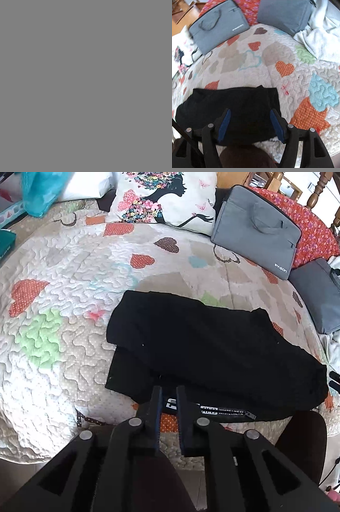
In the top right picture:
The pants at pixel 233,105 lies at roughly 19.0 cm from the camera.
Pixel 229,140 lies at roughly 14.8 cm from the camera.
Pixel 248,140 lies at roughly 14.1 cm from the camera.
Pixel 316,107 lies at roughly 12.8 cm from the camera.
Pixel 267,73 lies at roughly 22.2 cm from the camera.
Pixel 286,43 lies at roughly 25.6 cm from the camera.
